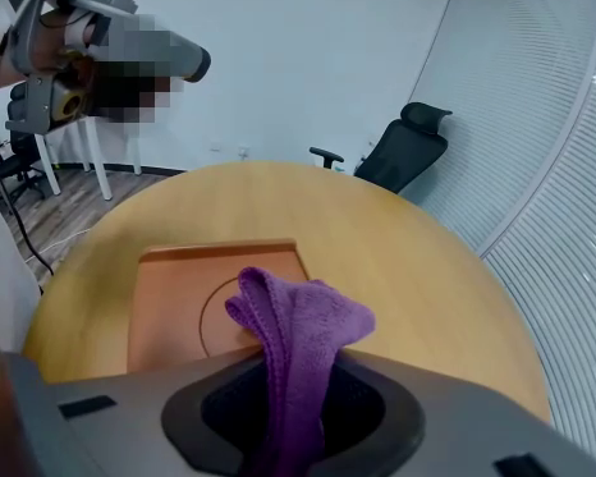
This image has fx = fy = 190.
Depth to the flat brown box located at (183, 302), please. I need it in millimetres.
129mm
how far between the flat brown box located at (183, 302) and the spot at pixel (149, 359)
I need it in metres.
0.048m
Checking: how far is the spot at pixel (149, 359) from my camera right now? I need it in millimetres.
93mm
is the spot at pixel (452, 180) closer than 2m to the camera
yes
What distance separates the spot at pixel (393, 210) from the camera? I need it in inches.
22.0in
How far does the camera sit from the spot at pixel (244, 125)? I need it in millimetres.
1582mm
